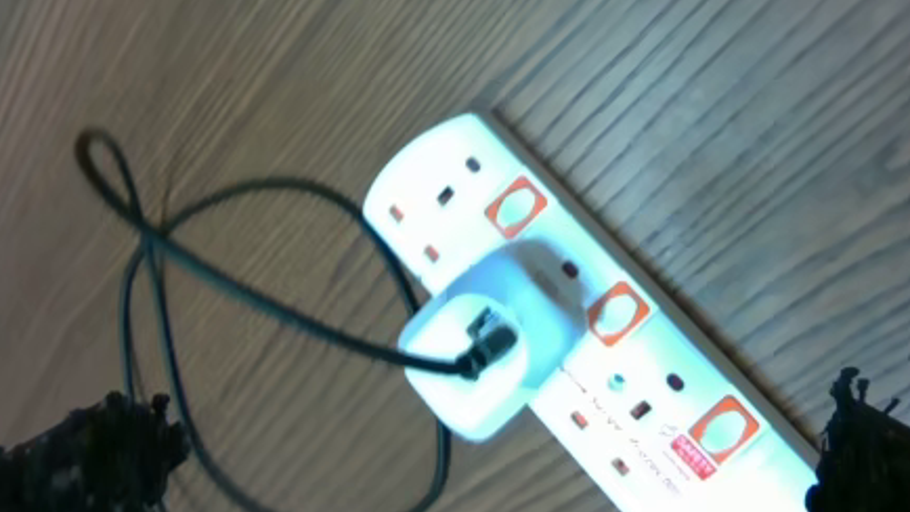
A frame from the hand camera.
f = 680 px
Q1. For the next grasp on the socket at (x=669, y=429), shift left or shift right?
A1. Easy: right.

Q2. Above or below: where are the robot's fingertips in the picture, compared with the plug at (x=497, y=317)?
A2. In the picture, the robot's fingertips are below the plug at (x=497, y=317).

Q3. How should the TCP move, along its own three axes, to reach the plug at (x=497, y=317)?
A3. Move 1 millimetre to the left, 64 millimetres down and 118 millimetres forward.

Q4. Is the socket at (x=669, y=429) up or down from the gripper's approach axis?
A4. Shift down.

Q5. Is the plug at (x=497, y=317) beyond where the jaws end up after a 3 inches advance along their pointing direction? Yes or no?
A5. Yes

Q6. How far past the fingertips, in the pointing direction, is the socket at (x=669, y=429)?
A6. The socket at (x=669, y=429) is 115 millimetres ahead.

